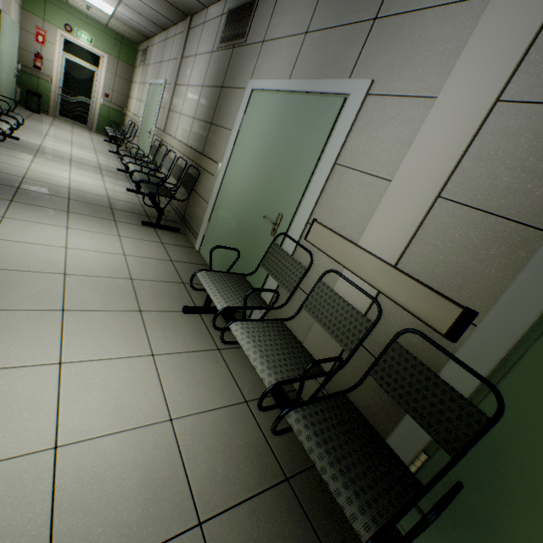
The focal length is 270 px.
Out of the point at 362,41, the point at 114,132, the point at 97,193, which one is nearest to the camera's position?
the point at 362,41

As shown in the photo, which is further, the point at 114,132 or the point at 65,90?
the point at 65,90

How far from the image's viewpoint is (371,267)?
170 cm

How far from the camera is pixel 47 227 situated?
2773 mm

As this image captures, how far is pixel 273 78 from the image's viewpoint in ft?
9.30

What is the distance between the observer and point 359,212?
6.11ft

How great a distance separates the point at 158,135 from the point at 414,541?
23.6 ft

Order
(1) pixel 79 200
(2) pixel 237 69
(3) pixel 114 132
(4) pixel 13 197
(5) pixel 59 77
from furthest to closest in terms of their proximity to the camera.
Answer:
(5) pixel 59 77 → (3) pixel 114 132 → (1) pixel 79 200 → (2) pixel 237 69 → (4) pixel 13 197

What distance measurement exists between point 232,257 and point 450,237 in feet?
6.97

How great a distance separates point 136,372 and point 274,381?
0.90m

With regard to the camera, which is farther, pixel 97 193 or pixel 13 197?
pixel 97 193

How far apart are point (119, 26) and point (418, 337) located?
11.6 m

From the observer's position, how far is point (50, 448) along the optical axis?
1.17m

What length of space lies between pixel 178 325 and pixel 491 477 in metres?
2.07

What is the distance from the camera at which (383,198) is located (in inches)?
67.1

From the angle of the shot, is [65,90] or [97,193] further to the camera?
[65,90]

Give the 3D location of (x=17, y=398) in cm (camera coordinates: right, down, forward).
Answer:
(-121, 60, 129)

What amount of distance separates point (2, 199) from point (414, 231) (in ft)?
13.1

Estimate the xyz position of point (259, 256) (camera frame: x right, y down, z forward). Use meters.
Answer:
(-0.12, -0.15, 2.66)

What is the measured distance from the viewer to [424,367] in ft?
4.57

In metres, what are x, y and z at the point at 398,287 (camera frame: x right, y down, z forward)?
(0.73, 0.09, 1.56)

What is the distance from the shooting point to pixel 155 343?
1957 millimetres

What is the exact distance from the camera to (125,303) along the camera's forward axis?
2.21m
